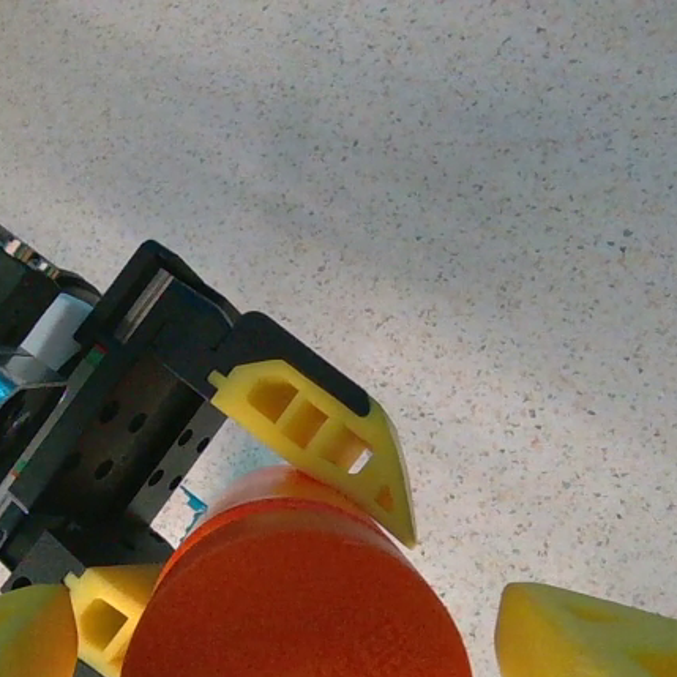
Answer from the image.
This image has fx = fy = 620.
- whats the distance to the matt cap at (297, 632) from the gripper fingers
Measure in mm.
- about 9 millimeters
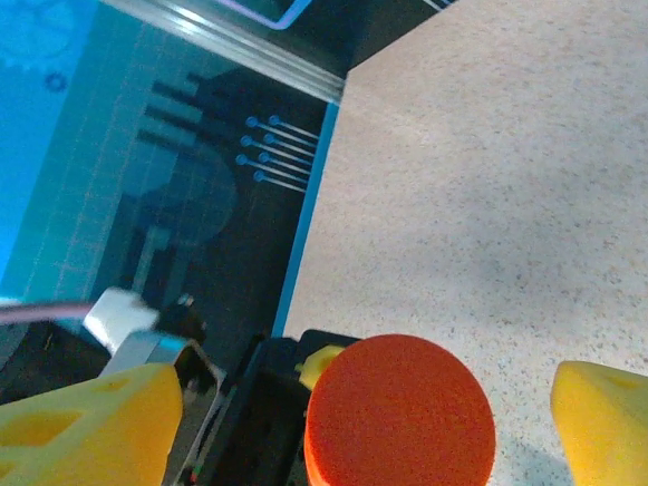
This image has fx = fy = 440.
- whats the distance to the cap at (399, 410) from the gripper fingers
Measure in mm.
- about 24 millimeters
